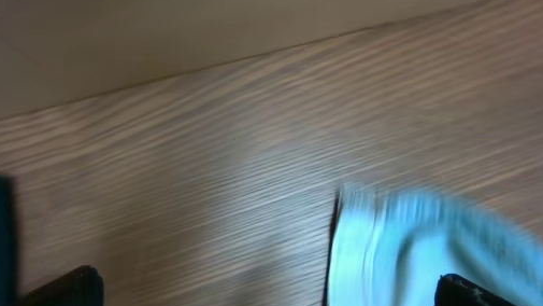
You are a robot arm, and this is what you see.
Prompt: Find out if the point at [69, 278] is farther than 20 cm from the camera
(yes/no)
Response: No.

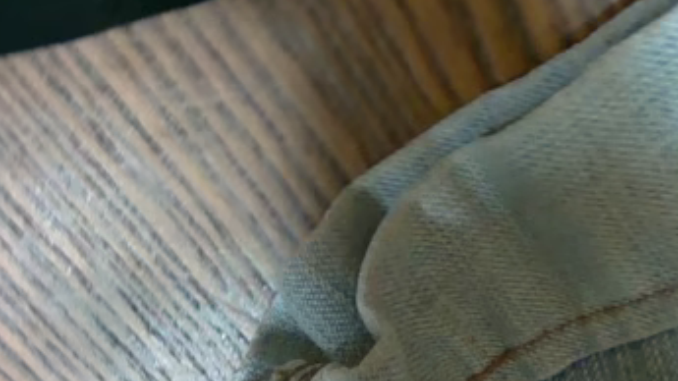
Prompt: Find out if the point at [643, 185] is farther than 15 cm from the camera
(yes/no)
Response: No.

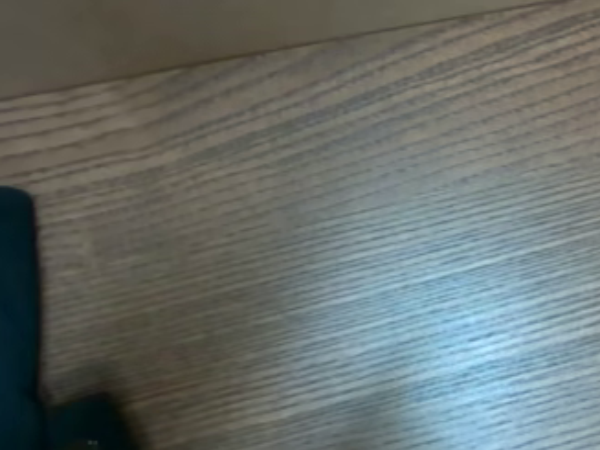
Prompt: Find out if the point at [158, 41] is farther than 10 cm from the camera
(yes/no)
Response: Yes.

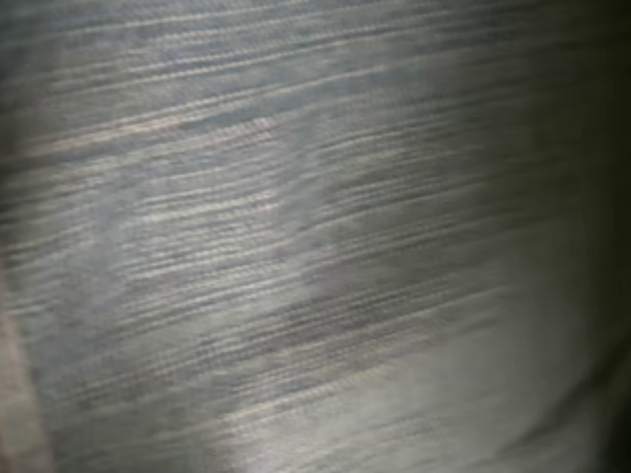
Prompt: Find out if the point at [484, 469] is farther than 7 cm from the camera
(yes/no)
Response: Yes.

